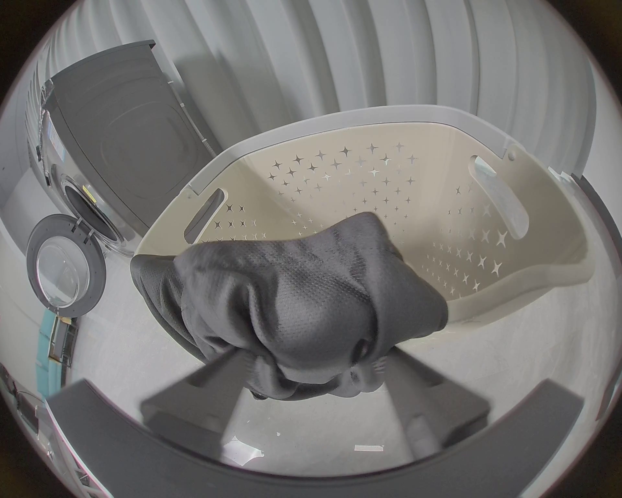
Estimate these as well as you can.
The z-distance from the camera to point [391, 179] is 25.1 cm.
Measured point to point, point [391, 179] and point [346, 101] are 49.6 cm apart.
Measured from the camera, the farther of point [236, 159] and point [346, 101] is point [346, 101].
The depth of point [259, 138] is 24.2 cm.
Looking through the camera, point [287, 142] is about 24.2 cm away.
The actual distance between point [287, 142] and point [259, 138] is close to 4.9 cm.
